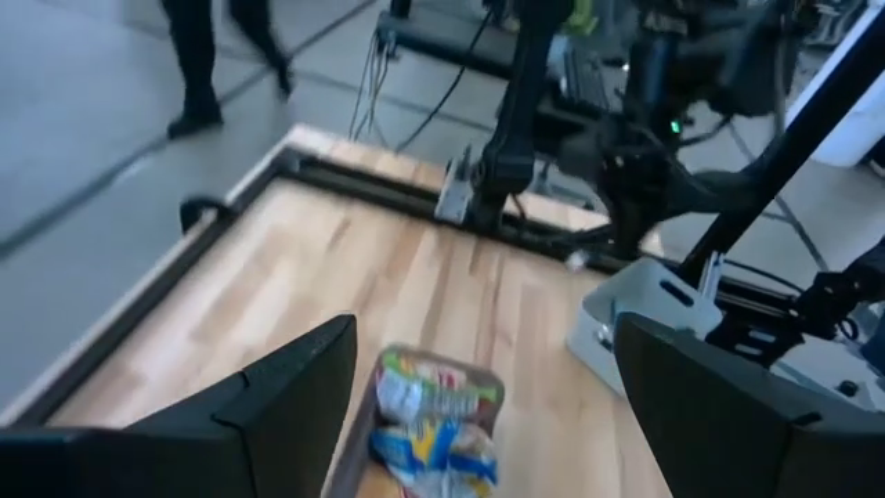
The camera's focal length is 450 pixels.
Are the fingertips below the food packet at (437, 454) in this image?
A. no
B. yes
A
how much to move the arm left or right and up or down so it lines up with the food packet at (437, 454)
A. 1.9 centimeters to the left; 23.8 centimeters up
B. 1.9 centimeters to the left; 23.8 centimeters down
B
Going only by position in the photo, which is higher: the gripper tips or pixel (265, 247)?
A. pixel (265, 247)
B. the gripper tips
A
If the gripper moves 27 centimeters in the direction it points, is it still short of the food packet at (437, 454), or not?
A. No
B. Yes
A
